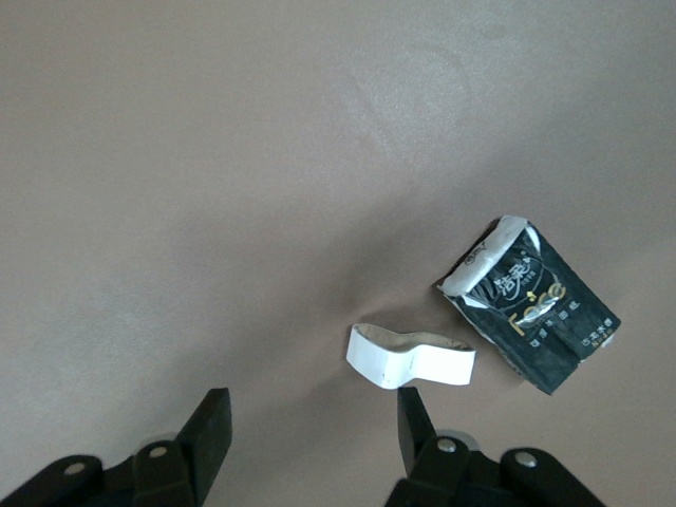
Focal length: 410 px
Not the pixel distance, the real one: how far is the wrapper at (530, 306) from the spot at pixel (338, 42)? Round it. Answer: 0.15 m
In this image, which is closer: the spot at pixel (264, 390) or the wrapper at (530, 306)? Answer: the wrapper at (530, 306)
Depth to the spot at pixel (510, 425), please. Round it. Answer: 0.23 m
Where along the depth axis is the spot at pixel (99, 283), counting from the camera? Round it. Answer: 0.21 m
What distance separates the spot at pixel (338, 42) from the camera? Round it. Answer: 0.20 m
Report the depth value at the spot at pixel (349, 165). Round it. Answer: 0.21 m
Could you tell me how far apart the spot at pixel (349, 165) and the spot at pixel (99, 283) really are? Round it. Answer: 0.15 m
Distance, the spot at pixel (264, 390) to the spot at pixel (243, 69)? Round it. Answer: 0.17 m
